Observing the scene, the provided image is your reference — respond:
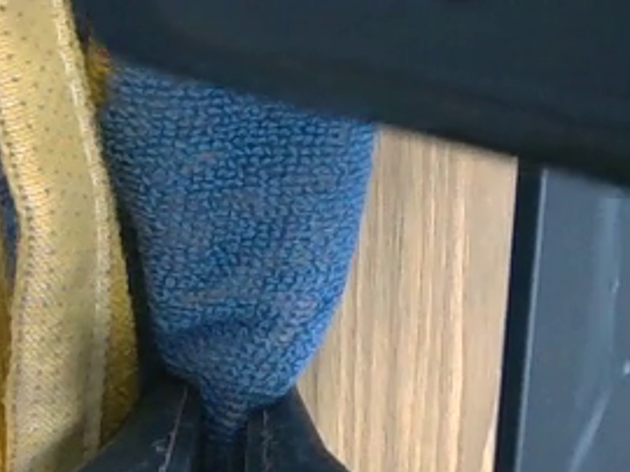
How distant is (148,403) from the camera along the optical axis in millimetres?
122

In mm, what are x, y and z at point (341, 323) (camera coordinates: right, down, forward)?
(6, 19, 199)

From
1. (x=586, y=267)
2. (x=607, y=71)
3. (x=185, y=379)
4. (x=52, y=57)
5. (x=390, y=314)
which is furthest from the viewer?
(x=586, y=267)

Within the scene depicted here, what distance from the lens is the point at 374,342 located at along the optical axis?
211 millimetres

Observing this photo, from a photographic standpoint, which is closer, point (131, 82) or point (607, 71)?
point (607, 71)

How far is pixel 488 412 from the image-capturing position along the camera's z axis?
0.270 meters

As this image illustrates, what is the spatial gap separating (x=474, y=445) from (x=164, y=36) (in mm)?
214

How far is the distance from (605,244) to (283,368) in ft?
0.739

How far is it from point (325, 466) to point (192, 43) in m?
0.050

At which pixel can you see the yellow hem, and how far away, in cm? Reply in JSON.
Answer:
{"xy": [15, 134], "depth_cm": 10.2}

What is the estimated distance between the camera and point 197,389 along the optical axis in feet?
0.415

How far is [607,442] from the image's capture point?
0.357m

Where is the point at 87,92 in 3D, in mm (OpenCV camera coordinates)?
(-27, -17, 109)

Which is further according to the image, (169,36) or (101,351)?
(101,351)

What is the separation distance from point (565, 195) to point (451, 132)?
0.238 metres

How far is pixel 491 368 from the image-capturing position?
0.870ft

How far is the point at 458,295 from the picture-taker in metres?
0.242

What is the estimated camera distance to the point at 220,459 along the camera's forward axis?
0.126 m
